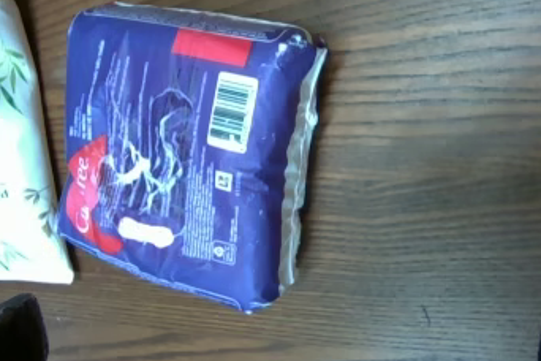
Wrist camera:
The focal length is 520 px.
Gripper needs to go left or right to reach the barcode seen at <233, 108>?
left
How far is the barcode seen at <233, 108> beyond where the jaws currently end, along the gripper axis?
about 0.136 metres
